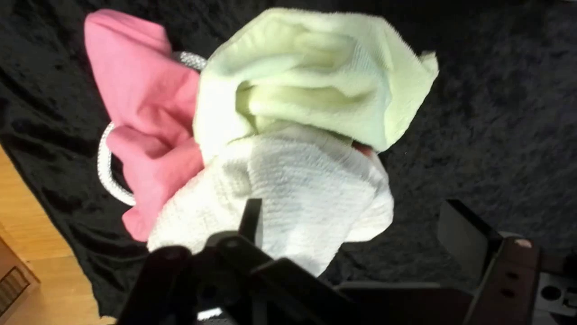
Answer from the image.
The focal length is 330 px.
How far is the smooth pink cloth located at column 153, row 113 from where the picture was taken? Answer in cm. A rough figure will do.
29 cm.
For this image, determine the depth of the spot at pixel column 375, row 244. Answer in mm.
435 mm.
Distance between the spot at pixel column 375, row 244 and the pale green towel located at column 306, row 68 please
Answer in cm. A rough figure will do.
27 cm.
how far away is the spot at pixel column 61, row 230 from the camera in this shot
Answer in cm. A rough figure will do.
45 cm.
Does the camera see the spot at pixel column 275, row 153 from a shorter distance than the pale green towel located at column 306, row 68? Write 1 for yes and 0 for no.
1
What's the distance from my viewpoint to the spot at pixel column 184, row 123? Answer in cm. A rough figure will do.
32 cm.
